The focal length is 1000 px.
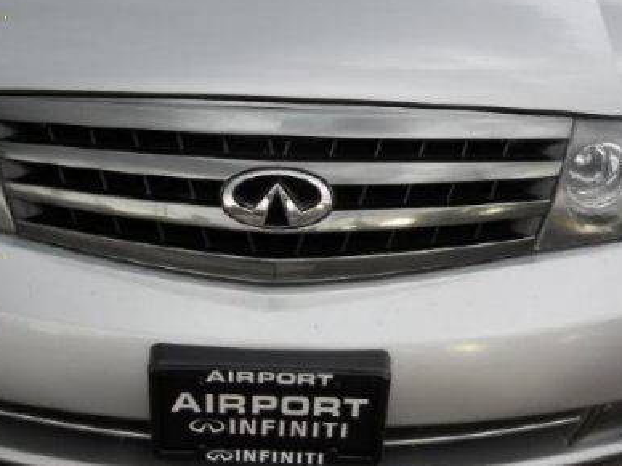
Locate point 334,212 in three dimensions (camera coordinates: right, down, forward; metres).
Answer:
(0.04, -0.03, 1.57)

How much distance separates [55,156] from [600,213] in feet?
2.95

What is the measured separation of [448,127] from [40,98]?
2.12 feet

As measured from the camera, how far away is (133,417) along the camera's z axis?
1.56 m

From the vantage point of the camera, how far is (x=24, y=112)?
62.2 inches

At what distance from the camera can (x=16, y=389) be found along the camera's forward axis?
1562mm

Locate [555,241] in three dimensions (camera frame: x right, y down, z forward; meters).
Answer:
(0.40, 0.01, 1.64)

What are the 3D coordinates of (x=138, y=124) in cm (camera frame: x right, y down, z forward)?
(-27, -17, 154)

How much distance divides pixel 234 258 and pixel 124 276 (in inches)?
6.9

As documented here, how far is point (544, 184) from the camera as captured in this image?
1635 millimetres

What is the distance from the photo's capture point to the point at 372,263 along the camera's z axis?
1591 millimetres

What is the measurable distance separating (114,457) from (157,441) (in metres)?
0.11

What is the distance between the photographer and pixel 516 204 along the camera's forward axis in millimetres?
1625

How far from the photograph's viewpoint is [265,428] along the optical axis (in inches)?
61.1

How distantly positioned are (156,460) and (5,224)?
450 mm

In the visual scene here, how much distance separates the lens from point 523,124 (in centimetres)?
160

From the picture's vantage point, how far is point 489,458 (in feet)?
5.42

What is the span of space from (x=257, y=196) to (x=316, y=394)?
32 cm
